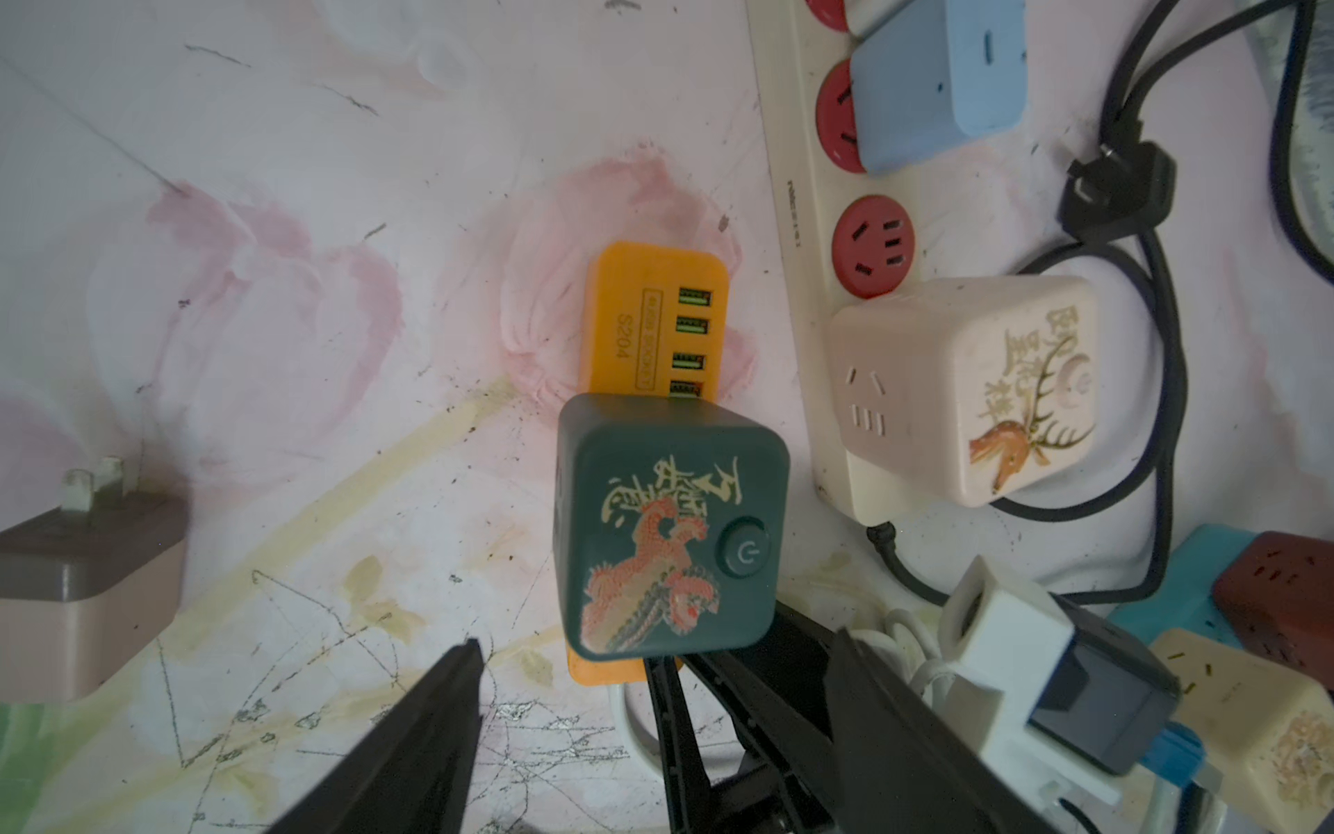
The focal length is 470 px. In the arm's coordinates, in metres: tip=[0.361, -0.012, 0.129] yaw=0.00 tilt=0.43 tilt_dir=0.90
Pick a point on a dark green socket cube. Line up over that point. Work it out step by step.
Dark green socket cube: at (669, 470)
Spot straight below the gripper: (586, 494)
Offset right in the image ~ 0.008 m
Offset up in the image ~ 0.034 m
Image right, in the arm's axes = (cos(yaw), sin(yaw)) = (cos(0.00), sin(0.00)) = (1.000, 0.000)
Image up, in the arm's axes = (-sin(yaw), cos(yaw)) = (0.000, 1.000)
Move = offset right * image right + offset up * image up = 0.008 * (1.000, 0.000) + 0.034 * (0.000, 1.000) = (0.008, 0.034) m
Target = tip + move = (0.361, -0.012) + (0.008, 0.034) = (0.369, 0.022) m
Distance to move = sqrt(0.008**2 + 0.034**2) = 0.035 m
Already lined up (within 0.02 m)? 0.035 >= 0.02, so no
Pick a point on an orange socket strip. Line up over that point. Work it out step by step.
Orange socket strip: at (655, 293)
Spot straight below the gripper: (586, 494)
Offset right in the image ~ 0.021 m
Offset up in the image ~ 0.077 m
Image right, in the arm's axes = (cos(yaw), sin(yaw)) = (cos(0.00), sin(0.00)) = (1.000, 0.000)
Image up, in the arm's axes = (-sin(yaw), cos(yaw)) = (0.000, 1.000)
Move = offset right * image right + offset up * image up = 0.021 * (1.000, 0.000) + 0.077 * (0.000, 1.000) = (0.021, 0.077) m
Target = tip + move = (0.361, -0.012) + (0.021, 0.077) = (0.382, 0.065) m
Distance to move = sqrt(0.021**2 + 0.077**2) = 0.080 m
Already lined up (within 0.02 m)? 0.080 >= 0.02, so no
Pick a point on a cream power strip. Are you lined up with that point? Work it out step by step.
Cream power strip: at (799, 47)
Spot straight below the gripper: (586, 494)
Offset right in the image ~ 0.073 m
Offset up in the image ~ 0.158 m
Image right, in the arm's axes = (cos(yaw), sin(yaw)) = (cos(0.00), sin(0.00)) = (1.000, 0.000)
Image up, in the arm's axes = (-sin(yaw), cos(yaw)) = (0.000, 1.000)
Move = offset right * image right + offset up * image up = 0.073 * (1.000, 0.000) + 0.158 * (0.000, 1.000) = (0.073, 0.158) m
Target = tip + move = (0.361, -0.012) + (0.073, 0.158) = (0.434, 0.146) m
Distance to move = sqrt(0.073**2 + 0.158**2) = 0.174 m
Lined up (within 0.02 m)? 0.174 >= 0.02, so no
